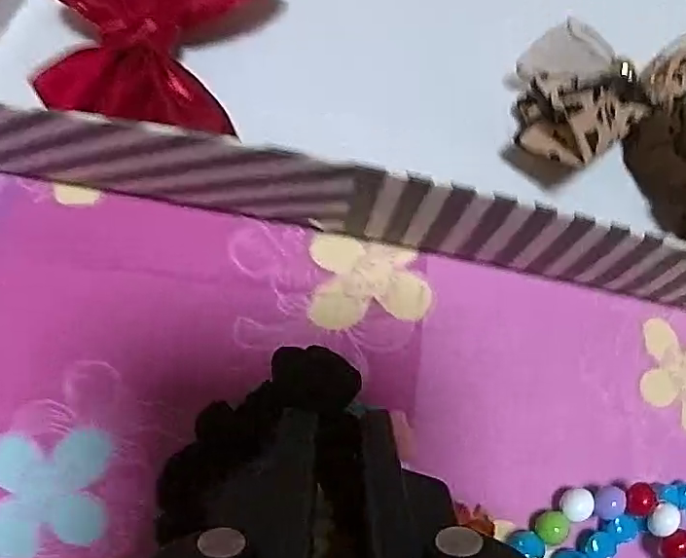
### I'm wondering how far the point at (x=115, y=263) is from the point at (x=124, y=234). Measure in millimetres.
Looks like 10 millimetres.

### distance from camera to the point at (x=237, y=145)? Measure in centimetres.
That's 13.7 centimetres.

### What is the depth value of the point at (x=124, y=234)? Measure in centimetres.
Roughly 16.4 centimetres from the viewpoint.

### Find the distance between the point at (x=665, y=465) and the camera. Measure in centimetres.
The camera is 15.7 centimetres from the point at (x=665, y=465).

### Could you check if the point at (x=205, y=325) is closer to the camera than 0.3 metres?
yep

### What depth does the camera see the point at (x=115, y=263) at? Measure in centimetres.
Depth: 16.0 centimetres.

